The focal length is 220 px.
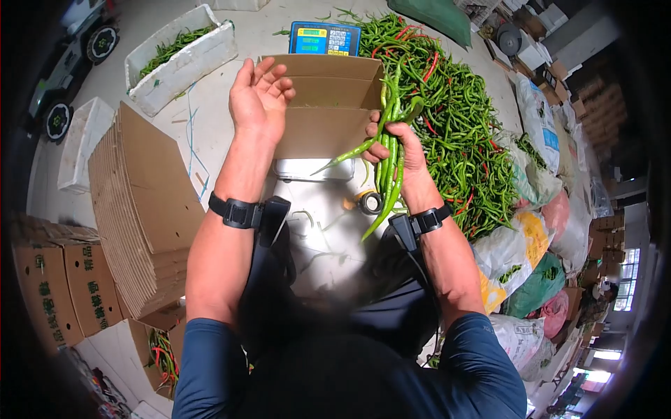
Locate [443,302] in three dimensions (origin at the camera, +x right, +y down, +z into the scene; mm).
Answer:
(198, 194, 328)

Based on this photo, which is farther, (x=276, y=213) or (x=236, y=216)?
(x=276, y=213)

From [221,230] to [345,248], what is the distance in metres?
0.63

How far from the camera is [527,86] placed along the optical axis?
1.12m

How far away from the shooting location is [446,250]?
0.32m

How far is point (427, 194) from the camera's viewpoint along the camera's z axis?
34.7 centimetres

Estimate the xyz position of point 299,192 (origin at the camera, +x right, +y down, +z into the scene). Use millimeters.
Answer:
(-147, -20, 842)

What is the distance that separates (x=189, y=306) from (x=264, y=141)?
0.830 ft

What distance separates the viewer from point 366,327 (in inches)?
16.79

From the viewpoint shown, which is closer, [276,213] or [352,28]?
[276,213]

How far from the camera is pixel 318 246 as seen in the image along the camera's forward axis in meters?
0.84

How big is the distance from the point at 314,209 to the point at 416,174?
1.806ft

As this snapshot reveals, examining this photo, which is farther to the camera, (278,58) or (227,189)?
(278,58)

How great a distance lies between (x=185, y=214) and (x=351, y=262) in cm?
64.1

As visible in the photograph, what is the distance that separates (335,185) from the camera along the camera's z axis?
84.5cm

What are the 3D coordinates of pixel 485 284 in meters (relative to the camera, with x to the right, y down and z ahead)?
(0.588, 0.346, 0.649)

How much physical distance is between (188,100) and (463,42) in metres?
2.03

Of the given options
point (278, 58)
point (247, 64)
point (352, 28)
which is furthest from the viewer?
point (278, 58)

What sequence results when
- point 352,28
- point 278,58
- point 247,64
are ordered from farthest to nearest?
point 278,58
point 352,28
point 247,64

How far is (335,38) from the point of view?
0.59 m

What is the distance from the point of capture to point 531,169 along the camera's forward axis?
2.639ft

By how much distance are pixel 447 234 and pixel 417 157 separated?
13.9 centimetres

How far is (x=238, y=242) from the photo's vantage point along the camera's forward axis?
0.844 ft
